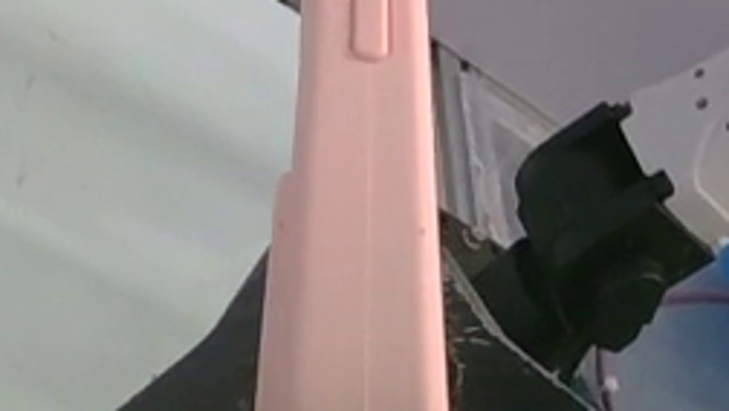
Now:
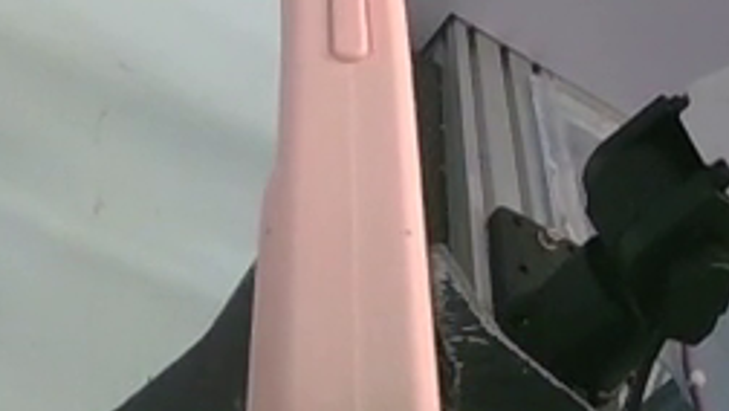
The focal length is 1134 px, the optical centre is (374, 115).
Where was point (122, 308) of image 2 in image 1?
[43, 287]
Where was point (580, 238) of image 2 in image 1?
[504, 240]
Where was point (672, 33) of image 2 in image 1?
[602, 40]
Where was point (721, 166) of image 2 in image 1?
[661, 177]
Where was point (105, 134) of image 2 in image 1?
[32, 104]
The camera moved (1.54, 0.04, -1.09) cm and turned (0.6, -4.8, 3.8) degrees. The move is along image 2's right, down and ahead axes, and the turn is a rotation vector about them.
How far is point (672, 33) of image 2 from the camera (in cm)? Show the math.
In image 1: (602, 40)
Lens distortion: small
Corrected for the turn = (602, 40) rotated by (-0.6, 4.8, -3.8) degrees = (697, 32)
Shift in x = 697 - 672 = 25 px
Pixels from centre = 697 - 374 = 323 px
Depth = (focal length * move right - pixels from centre * move ahead) / shift = (1134 * 1.54 - 323 * (-1.09)) / 25 = (1746.36 - (-352.07)) / 25 = 2098.43 / 25 = 83.9 cm
